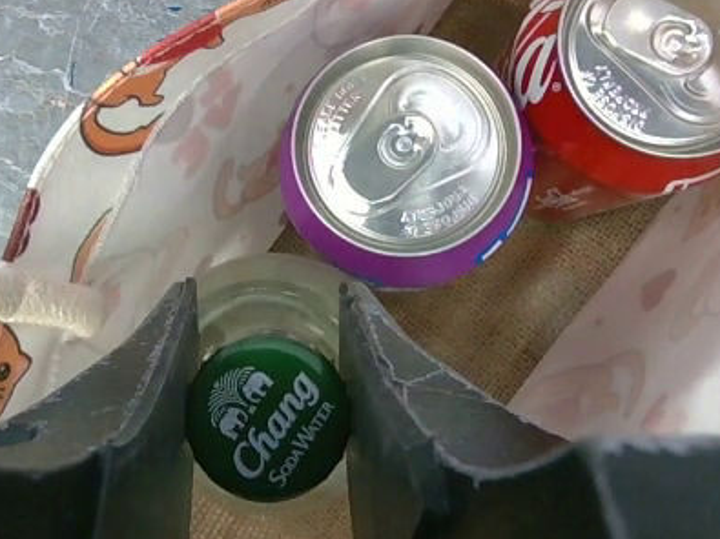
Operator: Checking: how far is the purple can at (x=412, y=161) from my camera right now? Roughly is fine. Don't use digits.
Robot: seventeen centimetres
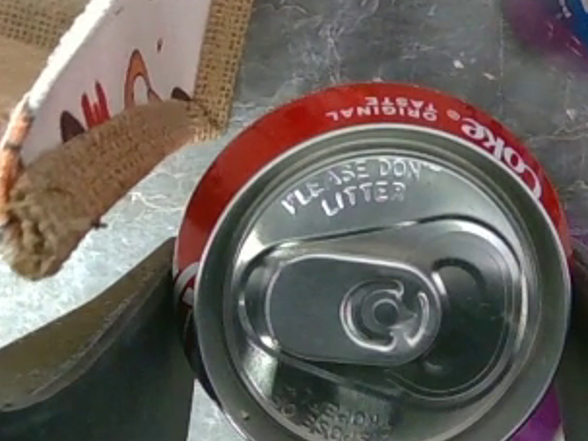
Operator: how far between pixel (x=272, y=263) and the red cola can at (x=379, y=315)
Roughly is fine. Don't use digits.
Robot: two centimetres
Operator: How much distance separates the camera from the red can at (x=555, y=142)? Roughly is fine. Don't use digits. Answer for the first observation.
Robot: eighteen centimetres
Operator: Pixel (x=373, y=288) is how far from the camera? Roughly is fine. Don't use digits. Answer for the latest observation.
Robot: eleven centimetres
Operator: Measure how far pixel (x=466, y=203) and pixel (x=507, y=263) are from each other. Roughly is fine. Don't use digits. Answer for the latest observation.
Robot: one centimetre
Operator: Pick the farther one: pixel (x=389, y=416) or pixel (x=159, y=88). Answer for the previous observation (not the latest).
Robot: pixel (x=159, y=88)
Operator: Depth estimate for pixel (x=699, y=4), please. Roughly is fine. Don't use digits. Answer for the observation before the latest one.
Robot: seventeen centimetres
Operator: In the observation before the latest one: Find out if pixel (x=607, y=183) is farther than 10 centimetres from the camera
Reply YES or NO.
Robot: YES
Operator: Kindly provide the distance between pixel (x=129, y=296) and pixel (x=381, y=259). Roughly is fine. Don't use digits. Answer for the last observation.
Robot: four centimetres
